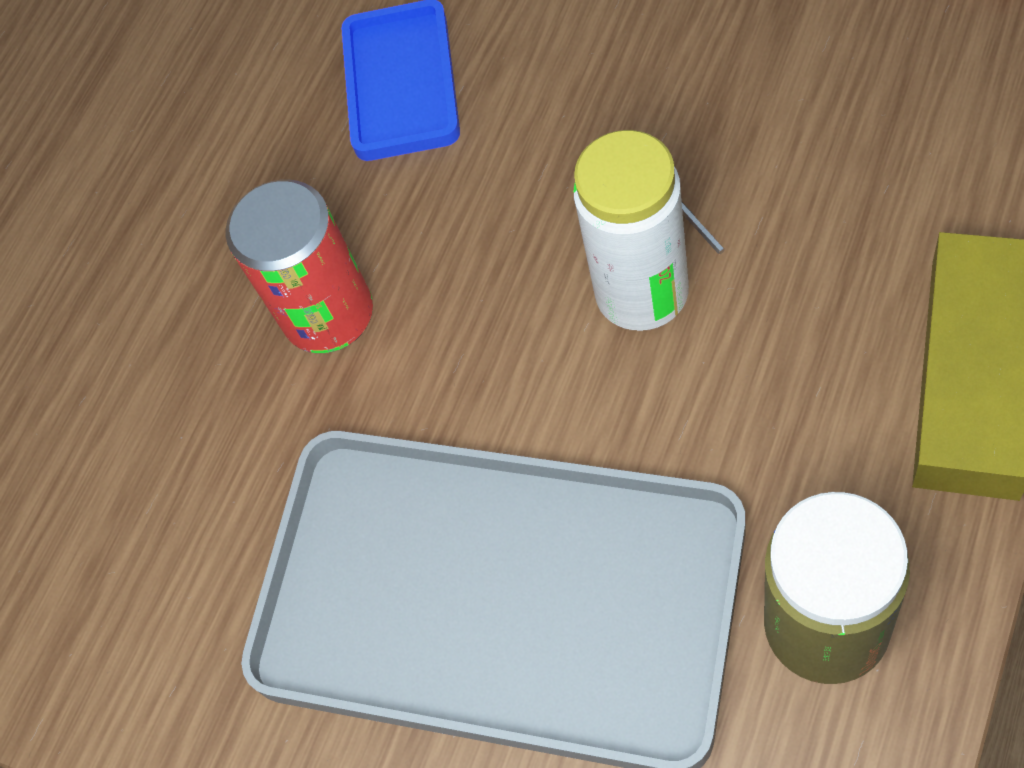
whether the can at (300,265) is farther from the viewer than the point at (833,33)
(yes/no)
no
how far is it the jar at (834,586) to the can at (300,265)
37.3 cm
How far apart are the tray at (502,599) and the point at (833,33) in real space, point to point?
47.5 cm
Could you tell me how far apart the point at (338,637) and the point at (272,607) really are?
4.7 cm
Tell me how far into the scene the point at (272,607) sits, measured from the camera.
88.2 cm
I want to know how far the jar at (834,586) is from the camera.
70.6 cm
